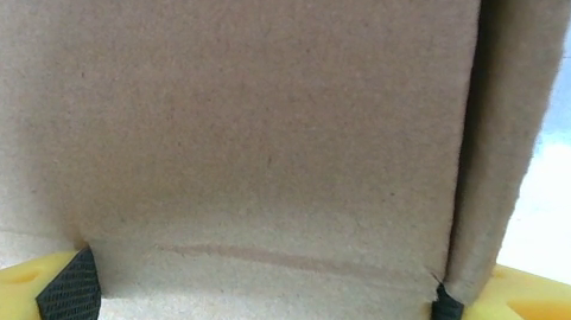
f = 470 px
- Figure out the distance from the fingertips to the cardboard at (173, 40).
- 5.3 centimetres.
